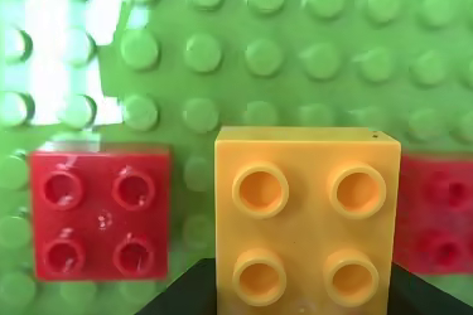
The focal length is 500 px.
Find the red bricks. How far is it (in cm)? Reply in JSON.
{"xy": [100, 214], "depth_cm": 12.1}
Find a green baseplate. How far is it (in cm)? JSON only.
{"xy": [348, 15], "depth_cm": 13.8}
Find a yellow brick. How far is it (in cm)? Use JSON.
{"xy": [305, 280], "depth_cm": 9.4}
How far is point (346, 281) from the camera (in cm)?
9.4
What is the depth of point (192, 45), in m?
0.133
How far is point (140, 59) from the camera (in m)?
0.132
